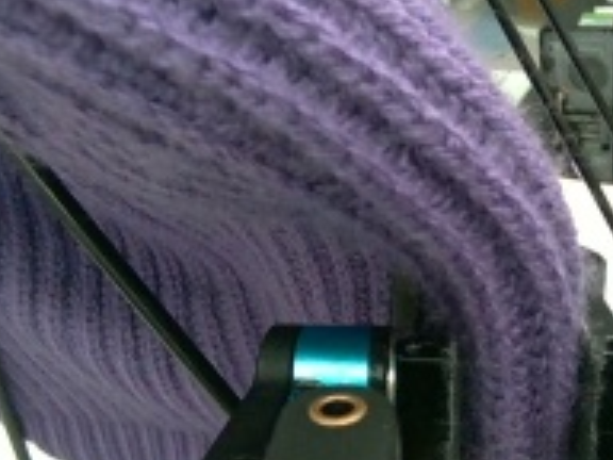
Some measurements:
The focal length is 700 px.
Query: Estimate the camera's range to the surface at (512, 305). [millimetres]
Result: 83
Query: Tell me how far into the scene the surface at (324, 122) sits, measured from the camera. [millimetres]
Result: 76
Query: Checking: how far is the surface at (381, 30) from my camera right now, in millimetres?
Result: 79
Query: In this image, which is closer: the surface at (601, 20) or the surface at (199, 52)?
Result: surface at (199, 52)
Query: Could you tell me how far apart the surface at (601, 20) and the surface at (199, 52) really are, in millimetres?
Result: 1425
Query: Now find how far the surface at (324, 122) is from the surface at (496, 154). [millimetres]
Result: 22
